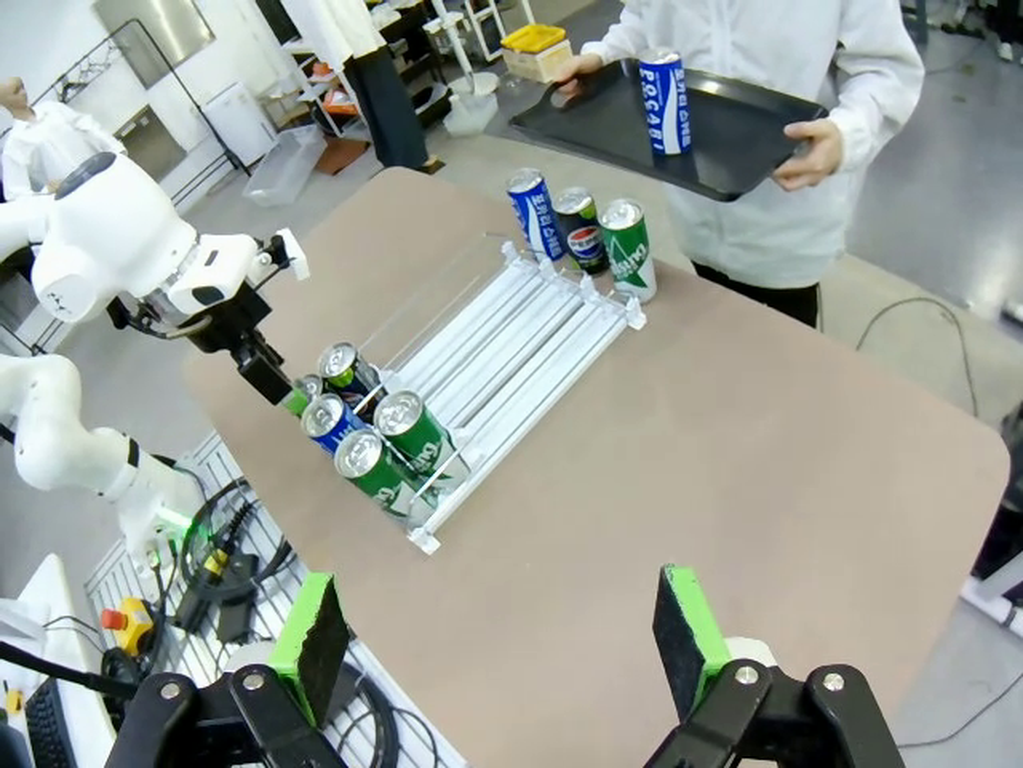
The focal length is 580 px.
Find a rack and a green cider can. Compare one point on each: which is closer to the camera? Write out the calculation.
Rack: pixel (496, 356), depth ≈ 73.2 cm
Green cider can: pixel (624, 223), depth ≈ 61.9 cm
Depths: 61.9 < 73.2
Closer: green cider can
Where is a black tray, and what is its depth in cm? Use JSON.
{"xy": [737, 119], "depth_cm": 61.1}
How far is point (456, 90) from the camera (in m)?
2.950
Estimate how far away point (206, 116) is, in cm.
327.9
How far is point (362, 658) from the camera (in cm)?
71.0
